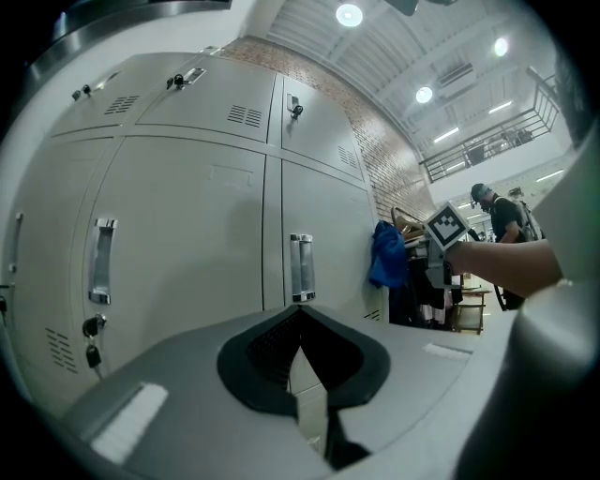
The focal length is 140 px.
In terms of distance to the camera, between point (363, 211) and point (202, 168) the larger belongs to point (363, 211).
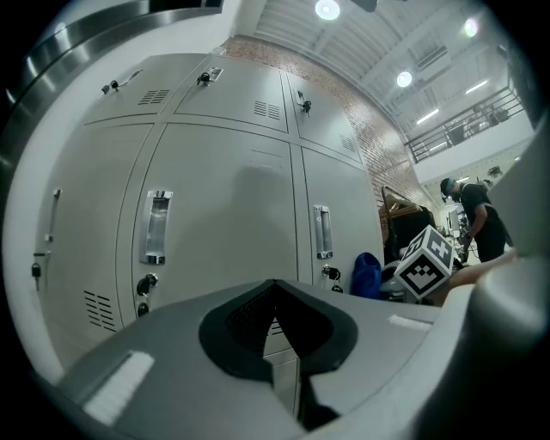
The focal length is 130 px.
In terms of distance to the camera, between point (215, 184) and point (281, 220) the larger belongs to point (281, 220).
